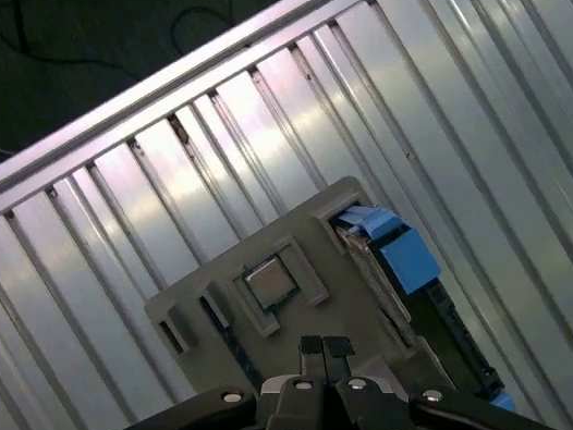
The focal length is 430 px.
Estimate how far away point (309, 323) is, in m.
0.357
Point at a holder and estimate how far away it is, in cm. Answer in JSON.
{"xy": [326, 223], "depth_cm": 32.3}
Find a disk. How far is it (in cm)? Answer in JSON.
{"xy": [404, 258], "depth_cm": 21.0}
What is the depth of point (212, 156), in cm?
36.6
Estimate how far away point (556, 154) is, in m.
0.375
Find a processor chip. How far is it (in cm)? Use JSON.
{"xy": [266, 282], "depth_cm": 34.9}
